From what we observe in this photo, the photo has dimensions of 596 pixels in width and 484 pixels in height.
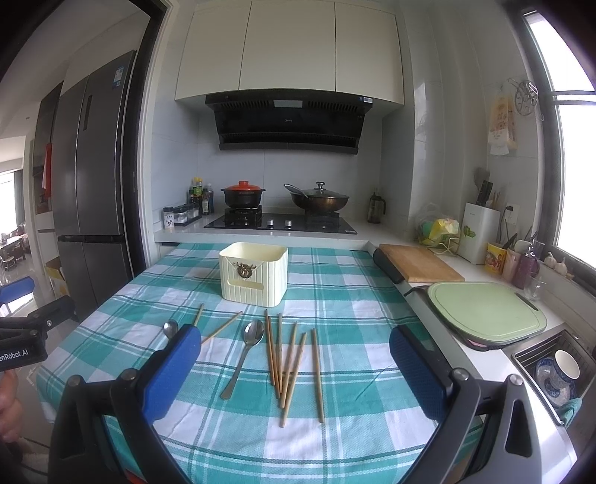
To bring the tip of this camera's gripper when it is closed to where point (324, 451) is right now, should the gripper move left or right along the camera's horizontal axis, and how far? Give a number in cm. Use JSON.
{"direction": "right", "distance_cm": 3.9}

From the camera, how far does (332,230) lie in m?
1.116

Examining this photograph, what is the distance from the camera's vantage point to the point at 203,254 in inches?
34.82

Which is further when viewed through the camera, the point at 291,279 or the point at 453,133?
the point at 453,133

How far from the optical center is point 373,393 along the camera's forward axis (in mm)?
319

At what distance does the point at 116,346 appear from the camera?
35.3 centimetres

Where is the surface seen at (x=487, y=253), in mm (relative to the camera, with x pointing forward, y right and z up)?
(713, 814, 17)

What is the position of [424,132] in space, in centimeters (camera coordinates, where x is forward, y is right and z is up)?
(87.4, 64.3, 61.8)

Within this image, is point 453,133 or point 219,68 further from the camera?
point 219,68

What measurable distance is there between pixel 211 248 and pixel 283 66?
1.000m

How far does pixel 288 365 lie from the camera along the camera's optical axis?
0.382 m

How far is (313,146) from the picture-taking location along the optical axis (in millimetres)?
1296

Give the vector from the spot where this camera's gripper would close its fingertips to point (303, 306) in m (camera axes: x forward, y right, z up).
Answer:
(0.452, 0.023, -0.089)

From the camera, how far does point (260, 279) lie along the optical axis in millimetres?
543

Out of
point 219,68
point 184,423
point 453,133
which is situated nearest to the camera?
point 184,423

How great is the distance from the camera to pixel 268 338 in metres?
0.454

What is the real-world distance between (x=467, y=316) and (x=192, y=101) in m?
1.553

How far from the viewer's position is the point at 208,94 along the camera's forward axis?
932 mm

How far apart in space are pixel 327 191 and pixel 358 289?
70.5cm

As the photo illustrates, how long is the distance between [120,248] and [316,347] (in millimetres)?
1118

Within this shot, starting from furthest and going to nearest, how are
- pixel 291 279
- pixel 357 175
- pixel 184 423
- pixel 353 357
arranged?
pixel 357 175 > pixel 291 279 > pixel 353 357 > pixel 184 423

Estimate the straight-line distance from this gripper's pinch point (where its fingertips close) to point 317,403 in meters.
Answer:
0.264

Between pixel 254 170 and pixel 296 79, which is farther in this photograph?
pixel 254 170

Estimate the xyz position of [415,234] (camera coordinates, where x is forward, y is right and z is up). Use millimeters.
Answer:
(1048, 617, 117)

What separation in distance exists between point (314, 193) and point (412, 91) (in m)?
0.785

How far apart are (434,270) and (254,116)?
121.9 cm

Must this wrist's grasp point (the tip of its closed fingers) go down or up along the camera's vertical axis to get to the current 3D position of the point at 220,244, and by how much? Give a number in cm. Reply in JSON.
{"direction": "up", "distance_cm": 9.4}
